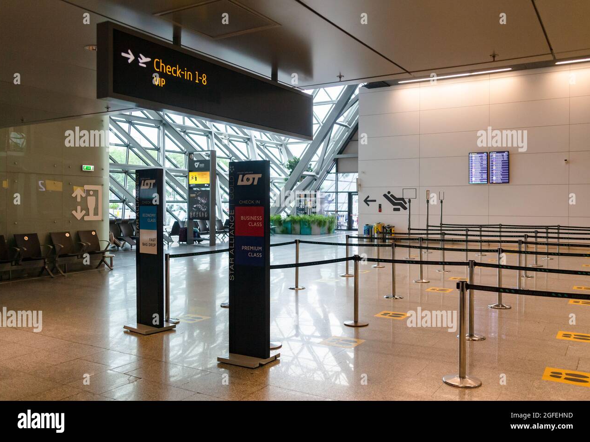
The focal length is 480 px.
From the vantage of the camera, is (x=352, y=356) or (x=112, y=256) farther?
(x=112, y=256)

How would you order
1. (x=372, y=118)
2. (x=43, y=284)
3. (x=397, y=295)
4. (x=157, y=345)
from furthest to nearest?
(x=372, y=118), (x=43, y=284), (x=397, y=295), (x=157, y=345)

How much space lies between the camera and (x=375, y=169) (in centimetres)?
2289

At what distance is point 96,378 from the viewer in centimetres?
491

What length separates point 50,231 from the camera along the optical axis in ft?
41.6

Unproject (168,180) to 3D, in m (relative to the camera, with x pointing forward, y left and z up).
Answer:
(24.72, 6.51, 2.10)

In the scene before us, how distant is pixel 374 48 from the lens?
578 centimetres

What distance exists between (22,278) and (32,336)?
5893 mm

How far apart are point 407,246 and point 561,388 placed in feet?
16.2

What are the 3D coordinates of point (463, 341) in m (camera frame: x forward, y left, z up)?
(4.78, -1.67, -1.20)

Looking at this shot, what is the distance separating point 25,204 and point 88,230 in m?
1.91

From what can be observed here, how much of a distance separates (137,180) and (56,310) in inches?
113

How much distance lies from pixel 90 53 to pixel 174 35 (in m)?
2.12

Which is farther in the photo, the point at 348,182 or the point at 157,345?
the point at 348,182

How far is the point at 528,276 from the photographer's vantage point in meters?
11.1

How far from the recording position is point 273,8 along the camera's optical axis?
4.68 metres

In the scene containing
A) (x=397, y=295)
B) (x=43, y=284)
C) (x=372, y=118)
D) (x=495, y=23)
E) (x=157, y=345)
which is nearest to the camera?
(x=495, y=23)

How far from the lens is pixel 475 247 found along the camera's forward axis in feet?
63.8

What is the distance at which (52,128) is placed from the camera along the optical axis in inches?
501

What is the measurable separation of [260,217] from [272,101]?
1.86 m

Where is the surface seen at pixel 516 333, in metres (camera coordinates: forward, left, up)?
(6.52, -3.00, -1.53)

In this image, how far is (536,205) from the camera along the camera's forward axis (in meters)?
19.4

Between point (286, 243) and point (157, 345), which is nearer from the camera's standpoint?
point (157, 345)
